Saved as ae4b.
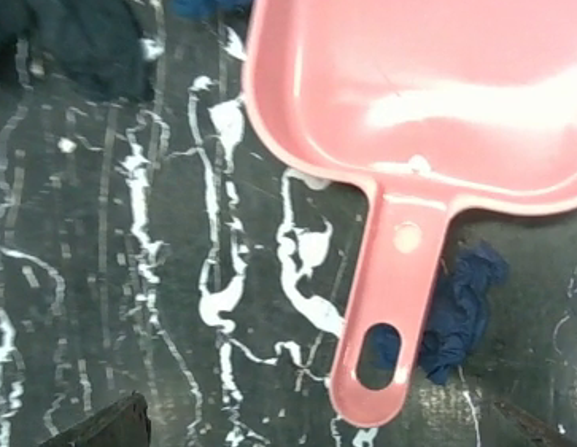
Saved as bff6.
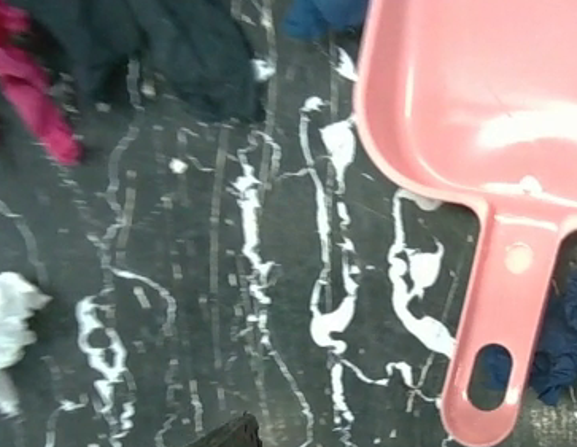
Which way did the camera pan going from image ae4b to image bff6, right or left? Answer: left
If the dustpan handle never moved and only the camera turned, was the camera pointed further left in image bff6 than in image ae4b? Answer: yes
